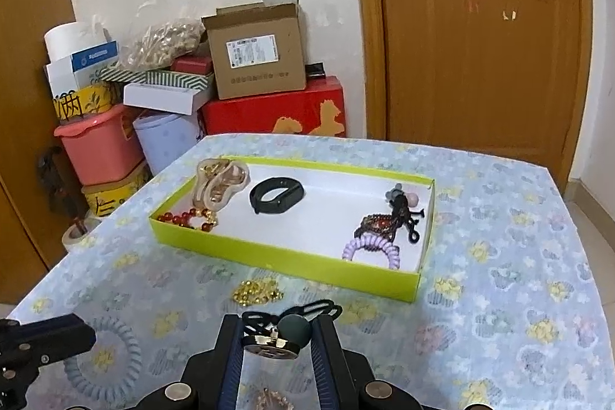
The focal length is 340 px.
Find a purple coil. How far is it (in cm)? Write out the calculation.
Pixel: (370, 241)
Edges: (347, 244), (399, 254)
Size in the image = √((399 - 347)² + (254 - 244)²) = 53 px
Physical size ≈ 4.8 cm
Distance = focal length × physical size / size in the image = 340 × 4.8 / 53 = 30.8 cm
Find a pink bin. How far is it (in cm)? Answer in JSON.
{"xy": [102, 144], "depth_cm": 85.5}
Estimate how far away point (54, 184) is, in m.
0.838
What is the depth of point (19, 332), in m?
0.153
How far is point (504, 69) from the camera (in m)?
0.835
